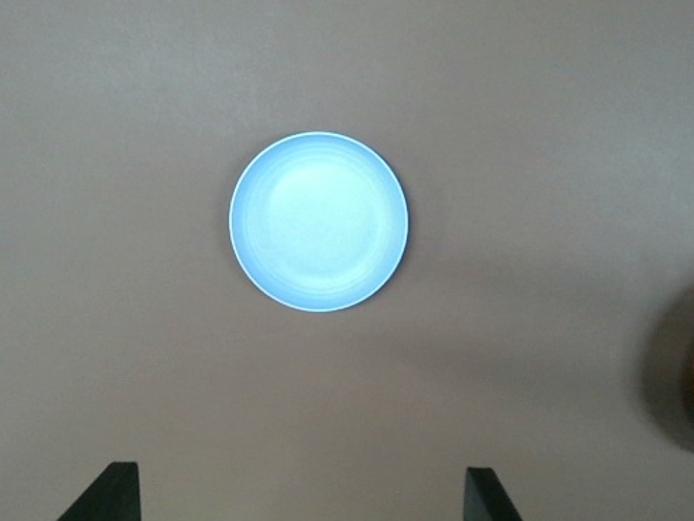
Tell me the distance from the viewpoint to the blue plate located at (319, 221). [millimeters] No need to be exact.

~637 mm

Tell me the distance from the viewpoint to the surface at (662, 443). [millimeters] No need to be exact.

~669 mm

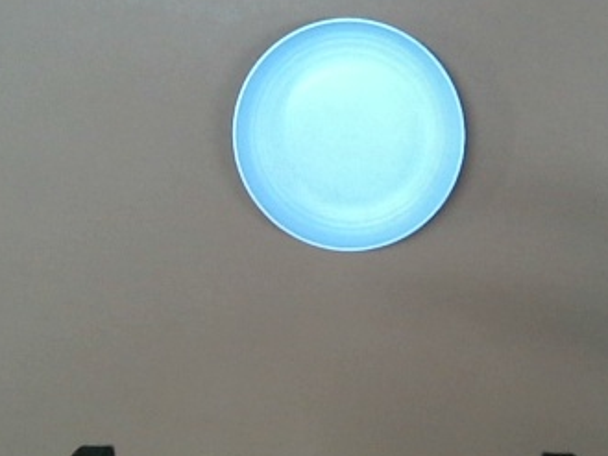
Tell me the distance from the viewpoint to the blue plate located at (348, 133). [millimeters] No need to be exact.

~633 mm

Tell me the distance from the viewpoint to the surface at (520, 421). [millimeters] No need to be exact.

~672 mm

